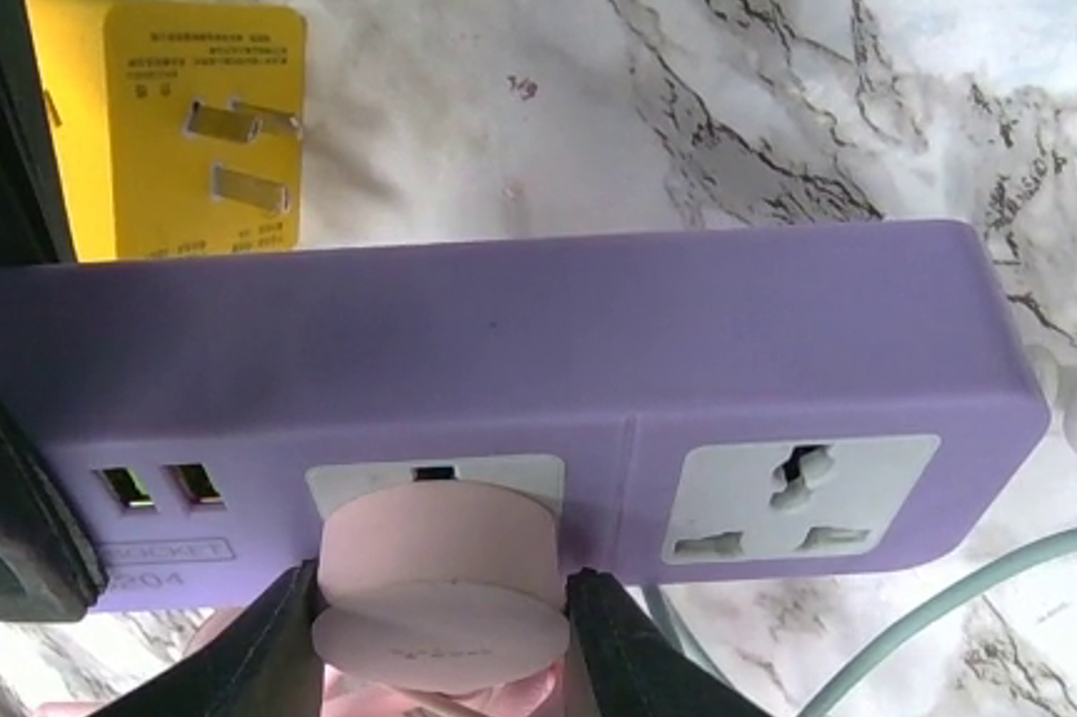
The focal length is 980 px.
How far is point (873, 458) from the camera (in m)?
0.125
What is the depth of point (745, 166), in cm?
19.4
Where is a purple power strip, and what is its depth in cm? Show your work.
Position in the image: (605, 356)
Edges: (36, 440), (1035, 389)
Apparent span = sqrt((1035 - 36)^2 + (440 - 389)^2) = 1000 px
Actual span: about 12.1 cm
Depth = focal length * actual span / apparent span = 980 * 12.1 / 1000 = 11.9 cm
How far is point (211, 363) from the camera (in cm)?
12.2
